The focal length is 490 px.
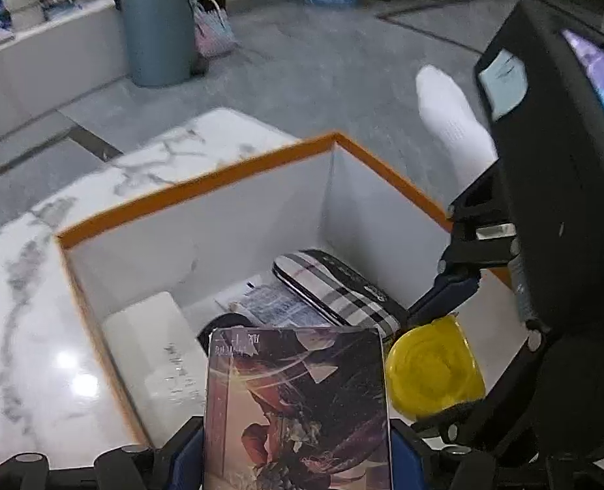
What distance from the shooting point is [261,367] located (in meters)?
0.143

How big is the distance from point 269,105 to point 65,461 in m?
1.295

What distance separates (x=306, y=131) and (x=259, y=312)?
1.043m

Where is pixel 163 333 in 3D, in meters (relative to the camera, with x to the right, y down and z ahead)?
(-0.094, 0.059, 0.319)

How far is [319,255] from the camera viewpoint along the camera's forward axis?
14.99 inches

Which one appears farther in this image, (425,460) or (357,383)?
(357,383)

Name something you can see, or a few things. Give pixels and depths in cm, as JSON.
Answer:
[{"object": "flat rectangular illustrated card box", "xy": [296, 446], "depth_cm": 12.9}, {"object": "orange-rimmed white storage box", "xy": [195, 185], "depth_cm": 29.8}]

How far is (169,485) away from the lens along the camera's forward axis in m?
0.095

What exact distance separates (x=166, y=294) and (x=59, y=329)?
9.6 cm

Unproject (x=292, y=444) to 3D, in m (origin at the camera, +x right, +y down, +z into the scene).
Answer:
(-0.003, 0.056, 0.129)

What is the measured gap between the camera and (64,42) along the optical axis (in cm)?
136.8

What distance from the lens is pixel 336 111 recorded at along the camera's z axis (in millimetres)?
1416

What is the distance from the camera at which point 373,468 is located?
125 millimetres

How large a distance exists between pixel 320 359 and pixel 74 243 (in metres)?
0.187

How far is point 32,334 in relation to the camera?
334 mm

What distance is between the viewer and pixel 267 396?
0.451ft

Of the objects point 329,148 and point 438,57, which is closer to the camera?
point 329,148

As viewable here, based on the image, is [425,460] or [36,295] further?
[36,295]
